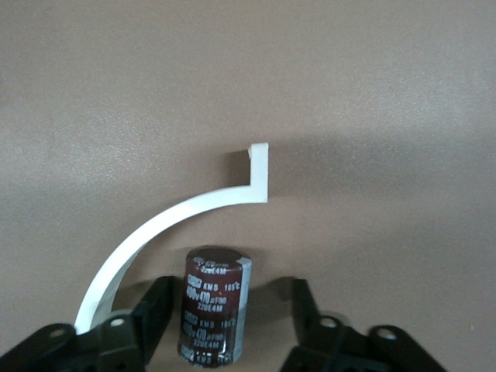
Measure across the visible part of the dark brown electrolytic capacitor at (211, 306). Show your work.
Physical size ≈ 2.8 cm
Opposite edges: (182, 303), (245, 310)
Size in the image = sqrt((245 - 182)^2 + (310 - 303)^2) = 63 px
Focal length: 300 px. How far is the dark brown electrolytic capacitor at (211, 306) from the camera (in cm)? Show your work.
Depth = focal length * physical size / size in the image = 300 * 2.8 / 63 = 13.3 cm
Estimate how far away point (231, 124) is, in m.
0.147
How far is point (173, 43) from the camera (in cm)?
14.2
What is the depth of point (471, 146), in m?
0.154
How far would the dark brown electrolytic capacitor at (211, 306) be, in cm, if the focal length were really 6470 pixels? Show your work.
Depth = focal length * physical size / size in the image = 6470 * 2.8 / 63 = 287.6 cm
